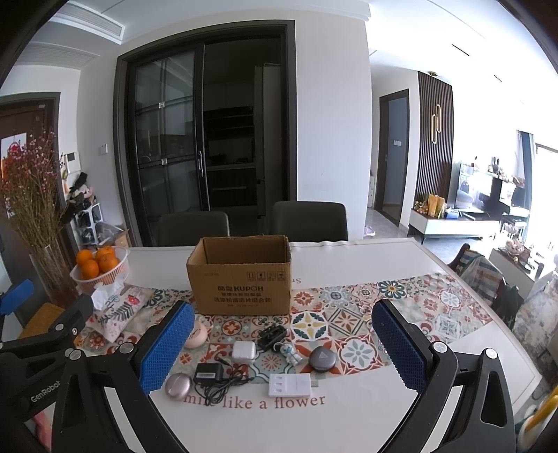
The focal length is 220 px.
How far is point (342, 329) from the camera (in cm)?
45.8
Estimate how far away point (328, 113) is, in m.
1.37
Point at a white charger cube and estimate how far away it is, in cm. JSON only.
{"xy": [244, 351], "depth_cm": 37.8}
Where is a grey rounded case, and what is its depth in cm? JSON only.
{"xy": [322, 359], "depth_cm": 36.0}
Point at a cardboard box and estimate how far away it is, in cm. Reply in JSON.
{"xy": [241, 279], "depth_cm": 45.2}
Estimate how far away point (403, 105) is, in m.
2.54
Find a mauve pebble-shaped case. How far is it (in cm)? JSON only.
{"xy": [178, 385], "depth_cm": 29.1}
